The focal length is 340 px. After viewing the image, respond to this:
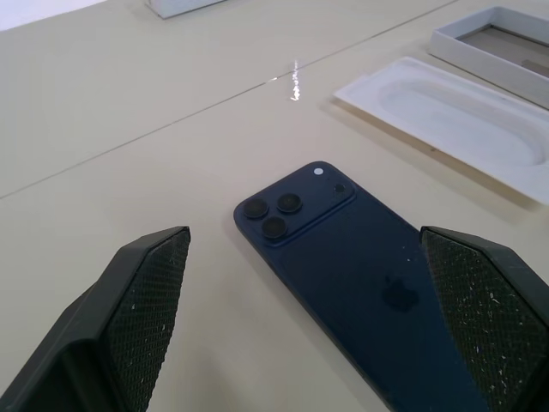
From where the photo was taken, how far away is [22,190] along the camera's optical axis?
247 millimetres

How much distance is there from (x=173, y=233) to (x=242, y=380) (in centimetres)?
8.2

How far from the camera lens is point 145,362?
0.070 m

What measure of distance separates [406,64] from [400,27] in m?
0.087

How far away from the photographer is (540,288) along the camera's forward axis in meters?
0.062

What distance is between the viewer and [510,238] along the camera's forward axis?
7.13 inches

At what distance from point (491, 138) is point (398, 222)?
0.113m

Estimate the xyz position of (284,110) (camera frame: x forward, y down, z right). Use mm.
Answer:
(281, -82, 9)

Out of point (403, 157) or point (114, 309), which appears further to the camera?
point (403, 157)

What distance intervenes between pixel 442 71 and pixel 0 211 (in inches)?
14.43

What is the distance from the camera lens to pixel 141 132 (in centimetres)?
28.0

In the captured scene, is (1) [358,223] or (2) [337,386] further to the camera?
(1) [358,223]

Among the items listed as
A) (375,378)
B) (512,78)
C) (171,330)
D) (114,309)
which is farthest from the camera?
(512,78)

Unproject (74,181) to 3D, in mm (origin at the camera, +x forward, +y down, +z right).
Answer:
(246, -20, -147)

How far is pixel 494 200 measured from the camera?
19.9cm

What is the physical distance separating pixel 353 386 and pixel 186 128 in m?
0.223

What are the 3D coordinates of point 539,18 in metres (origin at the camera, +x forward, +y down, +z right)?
(0.317, -0.181, 0.254)

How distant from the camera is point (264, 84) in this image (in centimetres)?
31.2

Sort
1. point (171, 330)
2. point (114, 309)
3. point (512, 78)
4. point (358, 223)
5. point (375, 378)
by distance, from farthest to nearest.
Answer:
1. point (512, 78)
2. point (358, 223)
3. point (375, 378)
4. point (171, 330)
5. point (114, 309)

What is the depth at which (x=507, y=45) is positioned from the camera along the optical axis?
32.1cm

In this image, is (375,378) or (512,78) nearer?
(375,378)

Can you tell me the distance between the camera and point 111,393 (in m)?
0.060

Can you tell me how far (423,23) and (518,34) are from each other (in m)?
0.093
